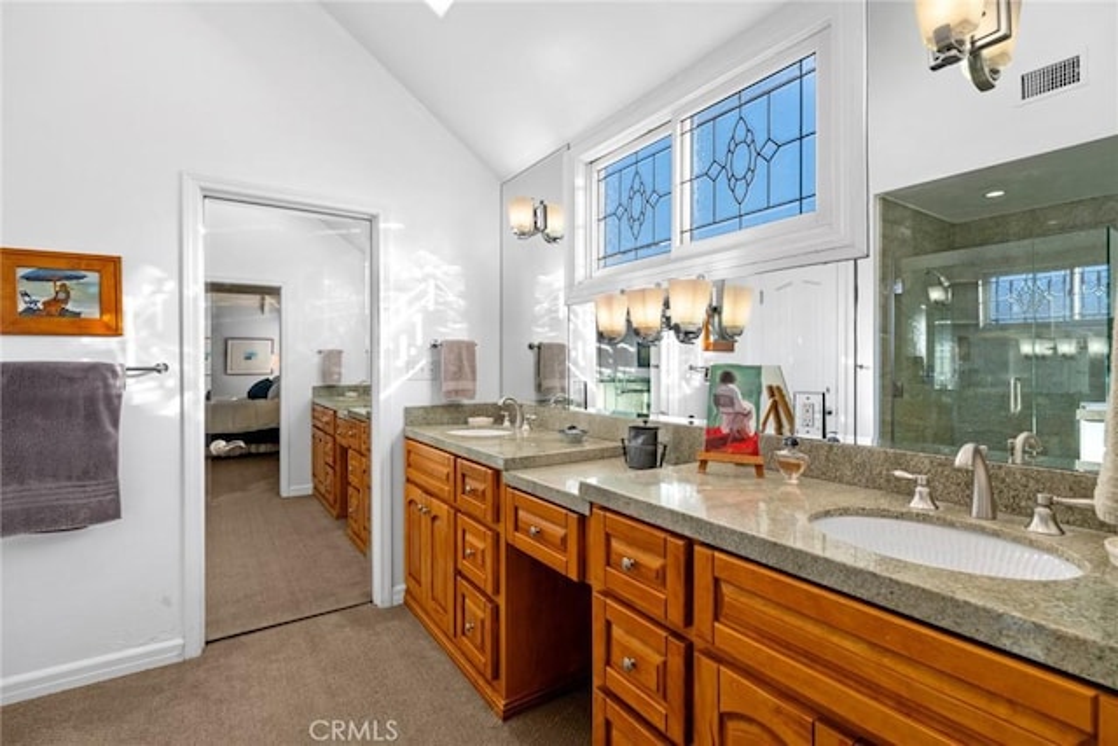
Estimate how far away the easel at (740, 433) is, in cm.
169.1
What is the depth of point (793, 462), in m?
1.49
